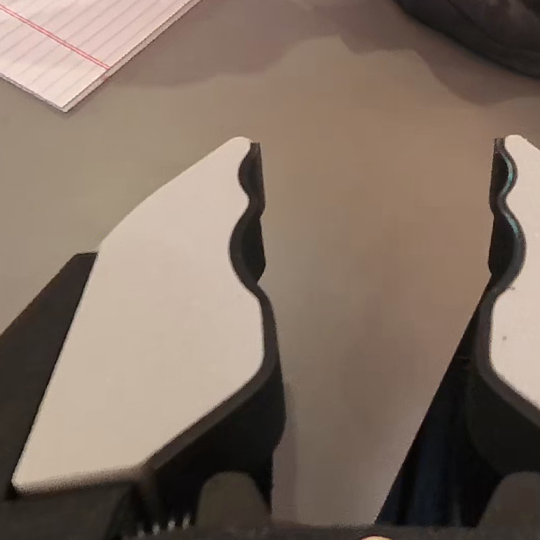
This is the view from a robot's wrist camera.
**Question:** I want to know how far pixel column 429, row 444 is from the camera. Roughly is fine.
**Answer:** 21 cm

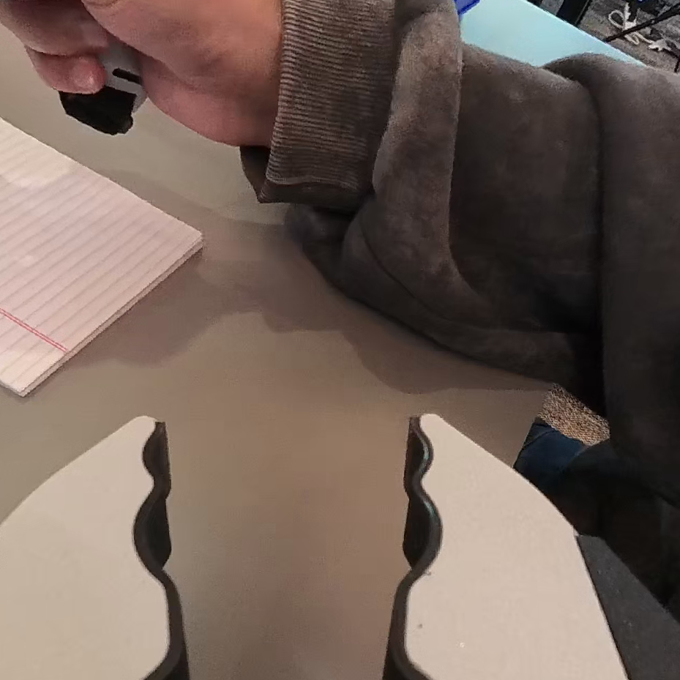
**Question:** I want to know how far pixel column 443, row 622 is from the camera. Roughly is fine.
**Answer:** 7 cm

